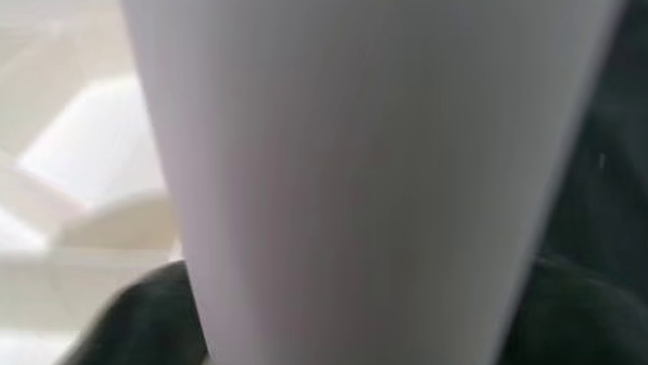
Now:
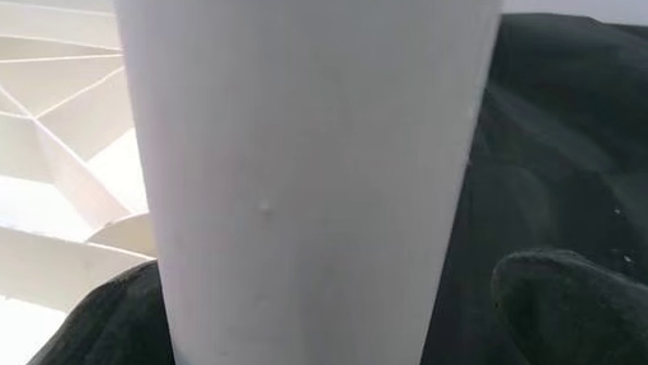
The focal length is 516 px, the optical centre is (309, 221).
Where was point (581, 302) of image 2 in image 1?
on the gripper
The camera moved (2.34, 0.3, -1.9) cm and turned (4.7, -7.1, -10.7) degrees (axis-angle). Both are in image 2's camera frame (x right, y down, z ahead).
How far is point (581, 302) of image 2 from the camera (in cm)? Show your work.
Match in image 1: it moves with the camera, so can't triangulate
Depth by eye ≈ 7.3 cm
